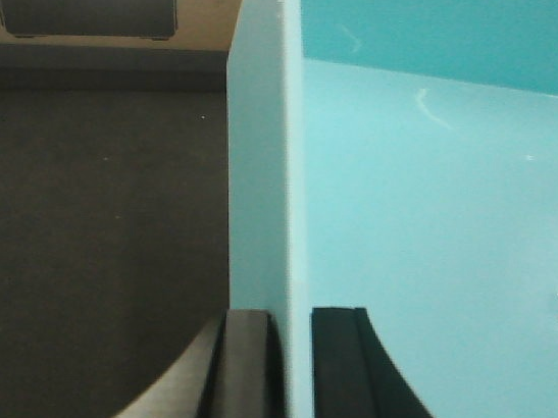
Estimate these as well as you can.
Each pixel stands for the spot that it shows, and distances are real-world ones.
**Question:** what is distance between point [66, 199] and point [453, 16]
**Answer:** 540mm.

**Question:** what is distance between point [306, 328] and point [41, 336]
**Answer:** 493mm.

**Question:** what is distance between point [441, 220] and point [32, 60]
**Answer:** 672mm.

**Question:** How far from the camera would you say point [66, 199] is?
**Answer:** 636mm.

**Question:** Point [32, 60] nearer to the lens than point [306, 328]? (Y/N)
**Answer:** N.

